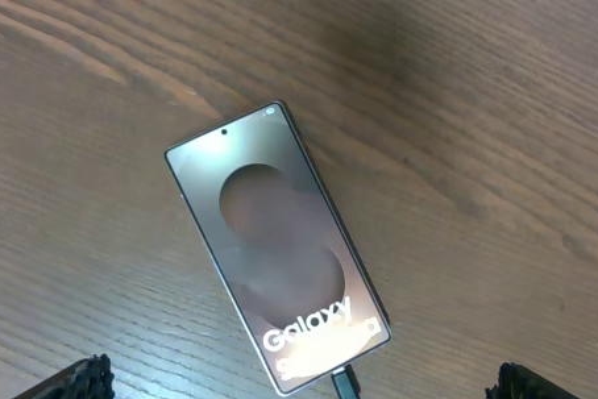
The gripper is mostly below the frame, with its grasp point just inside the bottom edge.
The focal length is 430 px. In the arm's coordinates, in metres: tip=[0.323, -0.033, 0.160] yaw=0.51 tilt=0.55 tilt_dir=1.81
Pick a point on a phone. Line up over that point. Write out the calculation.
Phone: at (277, 244)
Going straight down, the gripper lands at: (267, 313)
Offset right in the picture ≈ 0.005 m
Offset up in the picture ≈ 0.040 m
Picture right, in the arm's axes = (cos(yaw), sin(yaw)) = (cos(0.51), sin(0.51)) = (0.873, 0.488)
Picture up, in the arm's axes = (-sin(yaw), cos(yaw)) = (-0.488, 0.873)
Move = offset right × picture right + offset up × picture up = 0.005 × (0.873, 0.488) + 0.040 × (-0.488, 0.873) = (-0.015, 0.037) m
Target = tip + move = (0.323, -0.033) + (-0.015, 0.037) = (0.308, 0.004) m
Distance to move = √((-0.015)² + 0.037²) = 0.040 m
Lined up already (within 0.02 m)? 0.040 ≥ 0.02, so no
